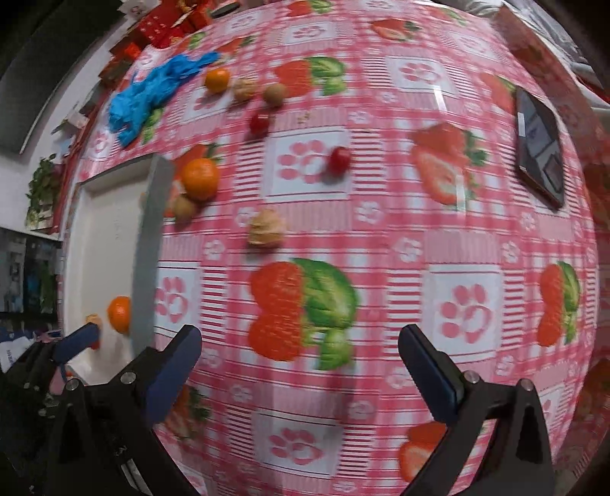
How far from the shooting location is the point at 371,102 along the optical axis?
0.593 feet

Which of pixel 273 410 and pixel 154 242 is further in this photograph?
pixel 154 242

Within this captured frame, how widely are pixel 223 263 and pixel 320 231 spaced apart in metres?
0.09

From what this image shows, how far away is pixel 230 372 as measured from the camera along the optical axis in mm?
180

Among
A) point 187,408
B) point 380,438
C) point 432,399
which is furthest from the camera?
point 187,408

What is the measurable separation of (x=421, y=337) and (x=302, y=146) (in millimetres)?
176

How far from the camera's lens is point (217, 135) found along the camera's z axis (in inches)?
8.54

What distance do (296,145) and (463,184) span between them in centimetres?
15.1

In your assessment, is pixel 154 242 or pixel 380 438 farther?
pixel 154 242

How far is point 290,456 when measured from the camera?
0.16m

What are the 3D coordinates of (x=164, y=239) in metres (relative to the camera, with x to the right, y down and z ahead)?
(-0.140, -0.023, 0.215)

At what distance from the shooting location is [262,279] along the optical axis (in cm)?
18.3

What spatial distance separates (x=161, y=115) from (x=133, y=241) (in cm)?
19.7

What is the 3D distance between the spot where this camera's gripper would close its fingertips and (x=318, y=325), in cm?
4.2

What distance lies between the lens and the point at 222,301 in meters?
0.19

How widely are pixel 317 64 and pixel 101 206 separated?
1.165ft

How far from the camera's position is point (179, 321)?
19.8 centimetres

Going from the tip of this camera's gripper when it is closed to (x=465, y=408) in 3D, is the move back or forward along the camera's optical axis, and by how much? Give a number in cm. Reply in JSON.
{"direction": "back", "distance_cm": 8.2}

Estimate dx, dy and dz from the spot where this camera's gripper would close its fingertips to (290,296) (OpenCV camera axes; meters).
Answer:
(-0.008, -0.010, 0.047)

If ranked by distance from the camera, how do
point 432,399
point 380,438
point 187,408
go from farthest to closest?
point 187,408 → point 380,438 → point 432,399

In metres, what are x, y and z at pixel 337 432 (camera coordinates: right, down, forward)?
(0.031, 0.140, 0.152)

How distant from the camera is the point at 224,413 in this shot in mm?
177

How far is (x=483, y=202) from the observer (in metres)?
0.15

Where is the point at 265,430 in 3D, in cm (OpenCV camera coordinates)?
(-3.0, 14.9, 16.6)

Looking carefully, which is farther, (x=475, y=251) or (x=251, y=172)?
(x=251, y=172)

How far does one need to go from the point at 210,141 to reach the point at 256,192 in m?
0.10

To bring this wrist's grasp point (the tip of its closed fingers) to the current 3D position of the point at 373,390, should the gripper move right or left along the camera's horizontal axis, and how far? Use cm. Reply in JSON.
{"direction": "right", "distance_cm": 5.4}
